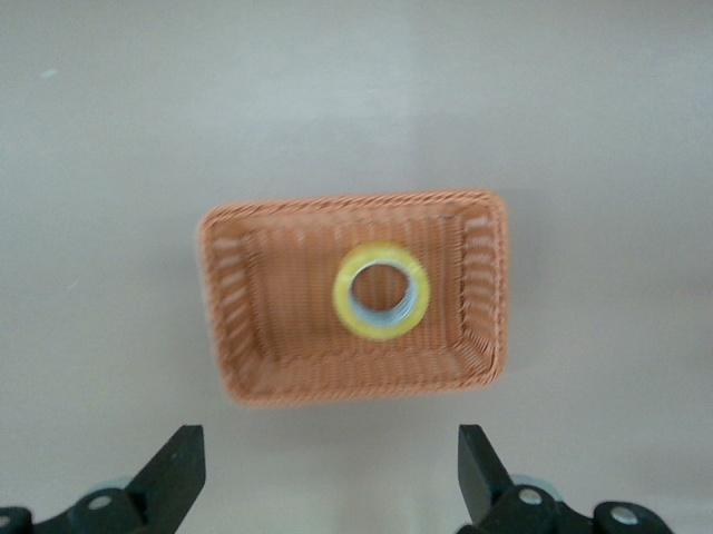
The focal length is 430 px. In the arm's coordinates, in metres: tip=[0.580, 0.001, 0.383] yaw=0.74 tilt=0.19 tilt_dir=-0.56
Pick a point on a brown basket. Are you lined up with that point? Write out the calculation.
Brown basket: at (273, 253)
Spot straight below the gripper: (335, 240)
Error right in the picture ≈ -0.077 m
Error up in the picture ≈ -0.013 m
Picture right, in the arm's axes = (cos(yaw), sin(yaw)) = (cos(0.74), sin(0.74)) = (0.738, 0.674)
Picture up, in the arm's axes = (-sin(yaw), cos(yaw)) = (-0.674, 0.738)
Move = error right * picture right + error up * picture up = -0.077 * (0.738, 0.674) + (-0.013) * (-0.674, 0.738) = (-0.048, -0.061) m
Goal = tip + move = (0.580, 0.001) + (-0.048, -0.061) = (0.532, -0.060) m
Length of the move = sqrt((-0.048)^2 + (-0.061)^2) = 0.078 m
Lined up (within 0.02 m)? 0.078 >= 0.02, so no
